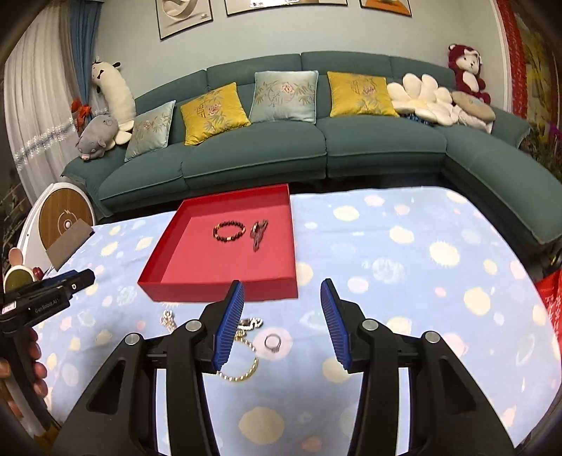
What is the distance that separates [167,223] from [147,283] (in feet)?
0.822

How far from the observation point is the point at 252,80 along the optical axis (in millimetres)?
1259

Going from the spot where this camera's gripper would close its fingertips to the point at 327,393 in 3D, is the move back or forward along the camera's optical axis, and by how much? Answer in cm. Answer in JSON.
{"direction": "forward", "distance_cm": 4.4}

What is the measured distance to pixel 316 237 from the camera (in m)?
0.369

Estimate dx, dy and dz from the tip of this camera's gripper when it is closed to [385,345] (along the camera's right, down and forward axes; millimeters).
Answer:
(35, 4, -69)

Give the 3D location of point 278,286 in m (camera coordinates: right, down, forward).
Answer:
(-0.003, 0.072, 0.259)

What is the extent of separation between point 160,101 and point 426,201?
184.6cm

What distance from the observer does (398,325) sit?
0.718 ft

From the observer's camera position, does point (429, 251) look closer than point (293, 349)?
No

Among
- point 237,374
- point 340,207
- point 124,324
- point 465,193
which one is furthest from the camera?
point 465,193

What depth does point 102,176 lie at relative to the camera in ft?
3.482

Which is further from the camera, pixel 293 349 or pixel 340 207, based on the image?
pixel 340 207

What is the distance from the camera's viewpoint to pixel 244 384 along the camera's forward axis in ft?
0.630

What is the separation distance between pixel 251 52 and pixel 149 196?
1274 mm

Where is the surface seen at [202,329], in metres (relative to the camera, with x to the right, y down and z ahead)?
(-0.030, 0.039, 0.073)

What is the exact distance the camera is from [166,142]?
121.2 centimetres

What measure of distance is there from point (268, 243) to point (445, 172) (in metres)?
1.110

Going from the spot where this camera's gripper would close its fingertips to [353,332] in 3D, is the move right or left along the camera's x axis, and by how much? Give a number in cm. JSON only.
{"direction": "right", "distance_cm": 2.6}

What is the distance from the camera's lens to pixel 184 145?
1.156 metres

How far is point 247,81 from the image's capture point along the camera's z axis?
49.82 inches

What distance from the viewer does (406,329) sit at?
211mm

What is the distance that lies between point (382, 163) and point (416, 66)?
3.796 feet

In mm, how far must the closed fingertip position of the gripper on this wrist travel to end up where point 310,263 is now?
202

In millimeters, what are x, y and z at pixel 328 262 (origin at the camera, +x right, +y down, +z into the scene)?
(73, 53, 322)

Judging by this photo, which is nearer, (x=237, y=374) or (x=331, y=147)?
(x=237, y=374)

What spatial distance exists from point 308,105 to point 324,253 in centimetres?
110.5

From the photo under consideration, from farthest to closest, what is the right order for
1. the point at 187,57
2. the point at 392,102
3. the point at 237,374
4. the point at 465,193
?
the point at 187,57, the point at 392,102, the point at 465,193, the point at 237,374
